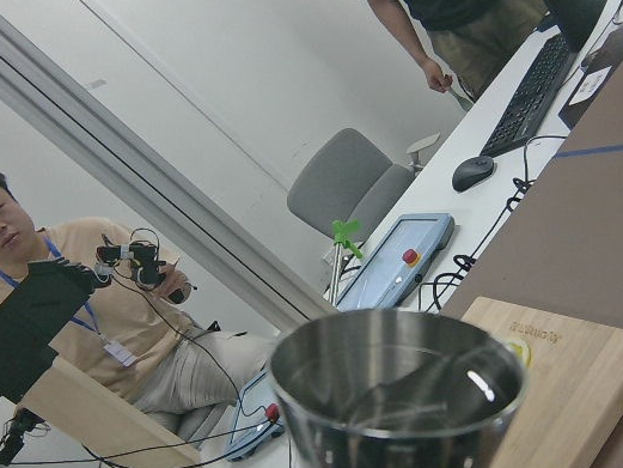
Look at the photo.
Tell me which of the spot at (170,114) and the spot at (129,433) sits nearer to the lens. The spot at (129,433).
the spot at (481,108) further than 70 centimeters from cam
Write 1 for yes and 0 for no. 1
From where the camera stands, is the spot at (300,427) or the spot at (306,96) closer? The spot at (300,427).
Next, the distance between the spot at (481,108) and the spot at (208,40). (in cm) ~154 centimeters.
